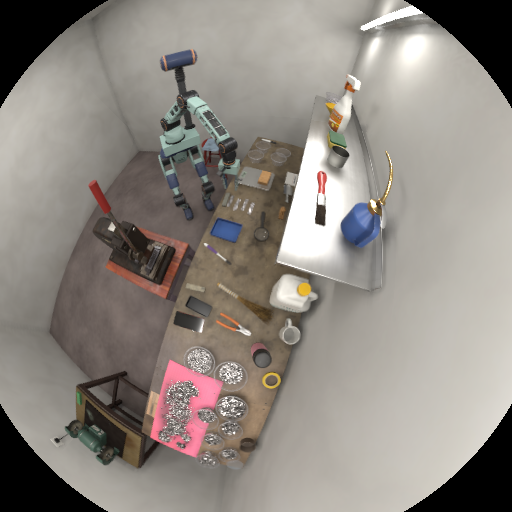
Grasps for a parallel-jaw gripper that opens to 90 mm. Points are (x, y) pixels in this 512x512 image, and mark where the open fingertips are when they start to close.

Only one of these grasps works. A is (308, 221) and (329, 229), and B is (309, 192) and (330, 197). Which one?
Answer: B

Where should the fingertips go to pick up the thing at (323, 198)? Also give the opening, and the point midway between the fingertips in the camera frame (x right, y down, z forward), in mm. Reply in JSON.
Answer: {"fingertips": [[312, 194], [328, 199]], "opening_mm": 45, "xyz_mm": [168, -154, 428]}

